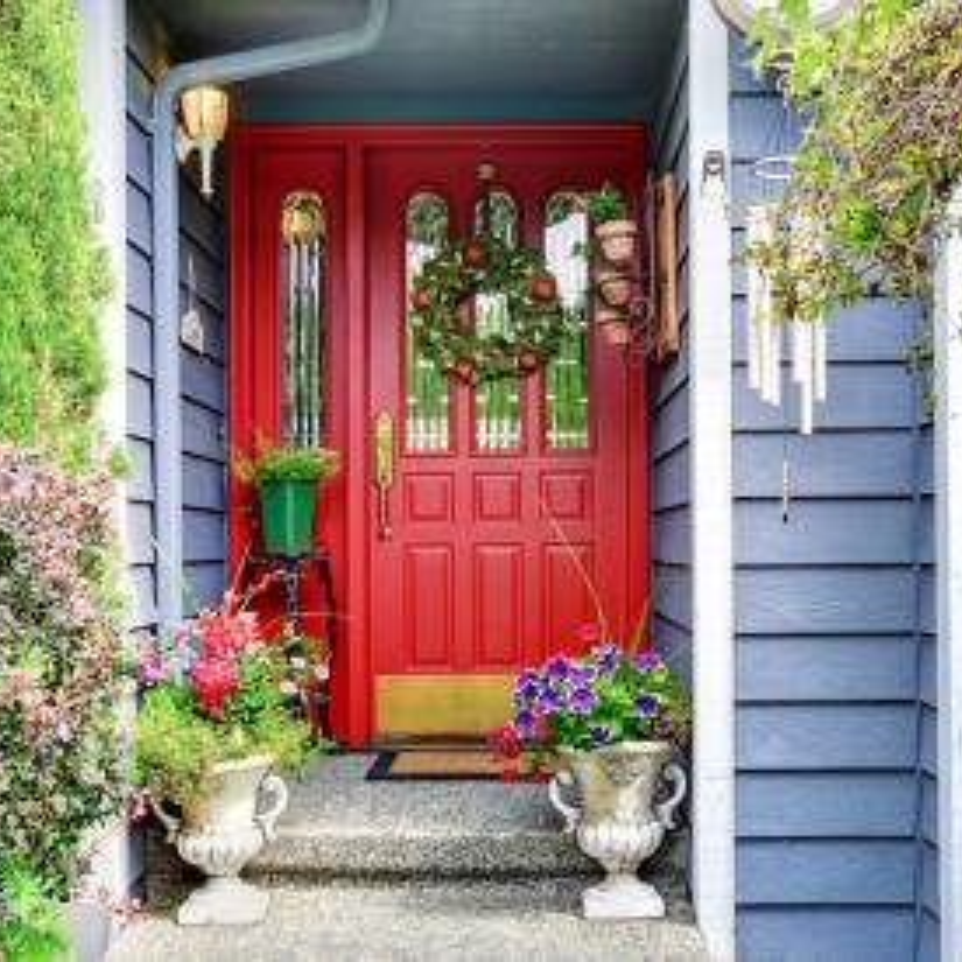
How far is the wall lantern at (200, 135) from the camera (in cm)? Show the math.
Opposite edges: (210, 83), (207, 200)
Actual span ≈ 33.2 cm
Span in the image = √((210 - 207)² + (200 - 83)²) = 117 px
Focal length ≈ 1430 px
Distance from the camera = focal length · actual span / span in the image = 1430 · 33.2 / 117 = 405.8 cm
